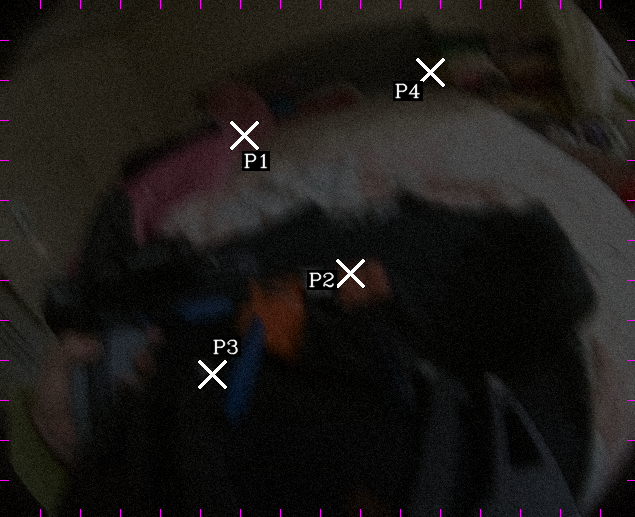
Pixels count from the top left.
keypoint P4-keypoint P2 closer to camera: Keypoint P2.
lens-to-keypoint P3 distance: 7.2 cm.
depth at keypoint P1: 104.8 cm.
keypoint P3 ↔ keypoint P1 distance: 121.6 cm.
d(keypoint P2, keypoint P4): 188.7 cm.
